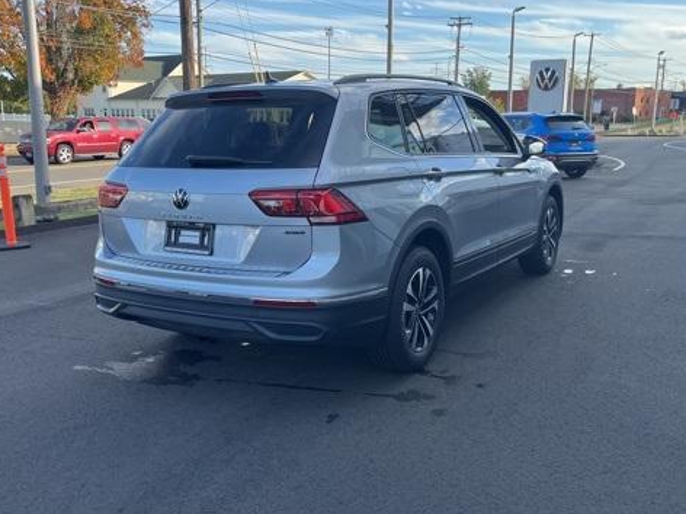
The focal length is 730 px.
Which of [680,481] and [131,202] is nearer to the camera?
[680,481]

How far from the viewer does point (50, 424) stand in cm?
402

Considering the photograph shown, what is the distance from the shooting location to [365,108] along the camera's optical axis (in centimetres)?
433

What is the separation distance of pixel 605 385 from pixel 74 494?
10.2ft

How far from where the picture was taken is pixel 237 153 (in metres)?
4.16

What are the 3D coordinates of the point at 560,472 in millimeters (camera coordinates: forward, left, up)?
(3473, -1023, -1017)

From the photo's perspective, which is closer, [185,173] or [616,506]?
[616,506]

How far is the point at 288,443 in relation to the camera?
3789 mm

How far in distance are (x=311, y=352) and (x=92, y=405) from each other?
1.55 metres

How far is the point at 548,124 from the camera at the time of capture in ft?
59.3

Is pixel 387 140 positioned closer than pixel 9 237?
Yes

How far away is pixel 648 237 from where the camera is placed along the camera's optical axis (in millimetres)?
9893

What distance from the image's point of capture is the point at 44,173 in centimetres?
1187

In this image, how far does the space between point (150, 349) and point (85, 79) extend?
39.2 metres

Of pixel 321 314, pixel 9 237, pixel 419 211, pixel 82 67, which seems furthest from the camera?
pixel 82 67

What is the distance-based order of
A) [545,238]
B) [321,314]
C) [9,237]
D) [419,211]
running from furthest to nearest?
[9,237], [545,238], [419,211], [321,314]

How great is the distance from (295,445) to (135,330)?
240 centimetres

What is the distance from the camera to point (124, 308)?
4.44 m

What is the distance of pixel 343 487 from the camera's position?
335 centimetres

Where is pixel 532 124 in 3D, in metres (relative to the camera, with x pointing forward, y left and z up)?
(18.10, -4.69, 3.29)

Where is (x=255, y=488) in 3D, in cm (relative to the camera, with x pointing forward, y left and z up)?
(335, 40, -106)

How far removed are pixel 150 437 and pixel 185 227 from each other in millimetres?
1174

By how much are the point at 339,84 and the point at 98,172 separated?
20.7 metres
